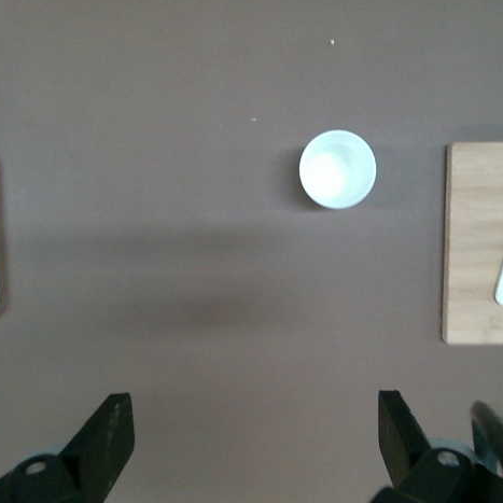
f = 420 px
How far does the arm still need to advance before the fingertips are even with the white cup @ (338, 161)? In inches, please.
12.7 inches
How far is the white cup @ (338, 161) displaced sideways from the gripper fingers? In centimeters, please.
right: 7.7 centimeters
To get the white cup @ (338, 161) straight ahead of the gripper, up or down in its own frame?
up
